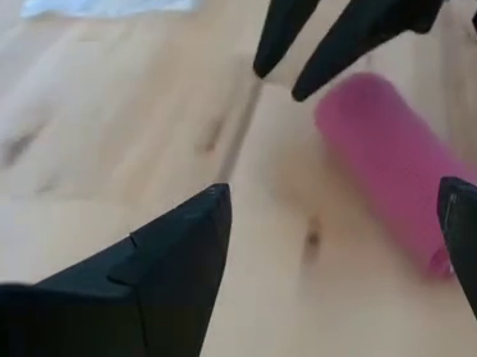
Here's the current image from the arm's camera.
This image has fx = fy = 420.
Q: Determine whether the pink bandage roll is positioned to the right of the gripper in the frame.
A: Yes.
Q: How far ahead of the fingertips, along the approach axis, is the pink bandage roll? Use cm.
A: I'd say 8.2 cm.
